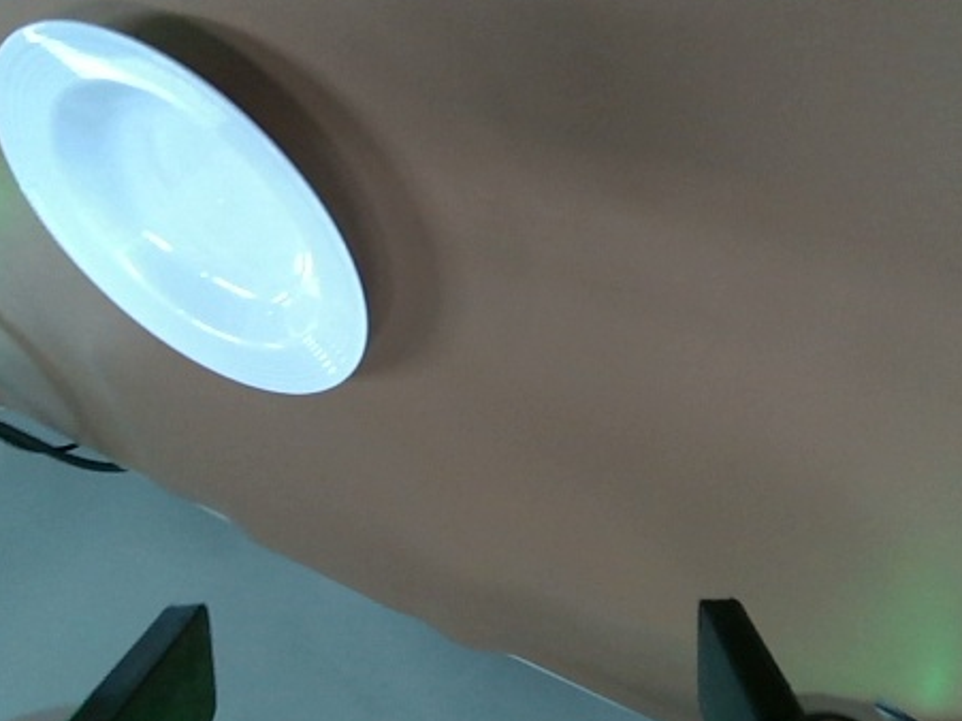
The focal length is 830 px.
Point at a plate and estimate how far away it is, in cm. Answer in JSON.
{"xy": [169, 216], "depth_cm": 44.5}
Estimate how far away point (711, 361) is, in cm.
34.4
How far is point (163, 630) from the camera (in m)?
0.135
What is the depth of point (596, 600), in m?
0.538
